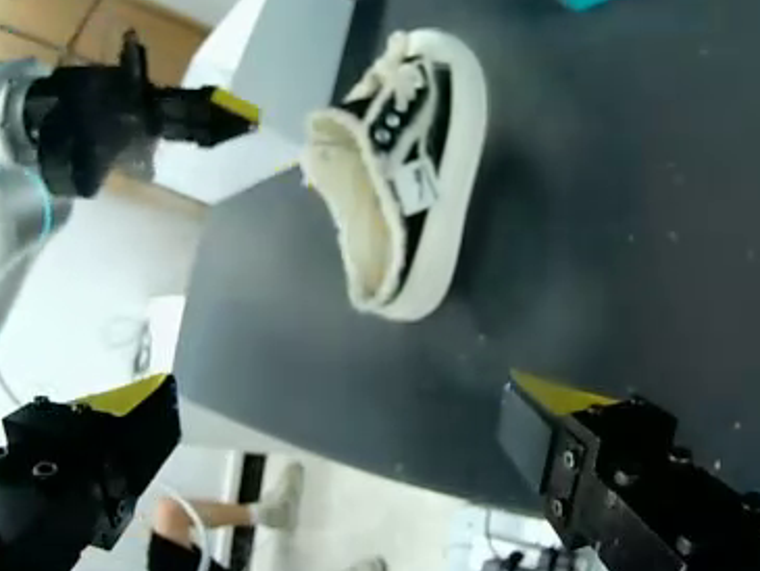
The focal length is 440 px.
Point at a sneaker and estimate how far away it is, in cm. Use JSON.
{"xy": [390, 159], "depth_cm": 31.0}
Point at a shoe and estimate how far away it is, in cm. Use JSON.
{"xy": [280, 509], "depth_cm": 141.9}
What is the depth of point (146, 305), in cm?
153.2
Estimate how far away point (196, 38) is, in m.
1.677
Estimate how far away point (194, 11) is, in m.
1.711
